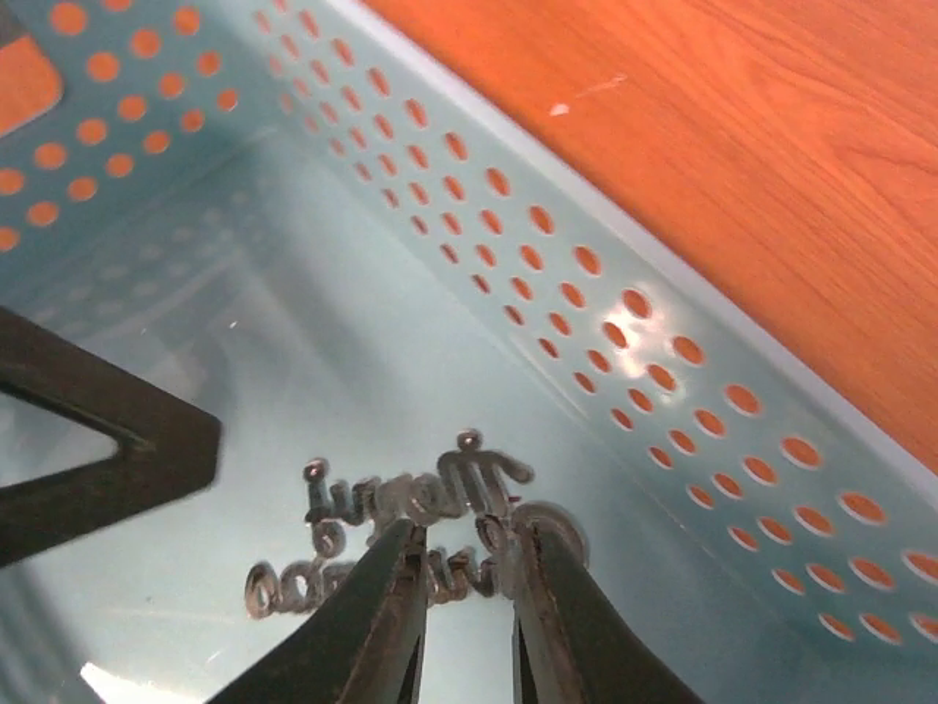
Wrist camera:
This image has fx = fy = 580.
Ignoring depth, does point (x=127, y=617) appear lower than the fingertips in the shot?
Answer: Yes.
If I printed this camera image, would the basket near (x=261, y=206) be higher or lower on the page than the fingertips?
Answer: The basket near (x=261, y=206) is higher in the camera image.
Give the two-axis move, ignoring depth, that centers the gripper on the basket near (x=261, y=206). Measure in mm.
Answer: I'd say 82 mm left and 20 mm up.
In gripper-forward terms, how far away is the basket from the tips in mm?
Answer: Something like 147 mm.
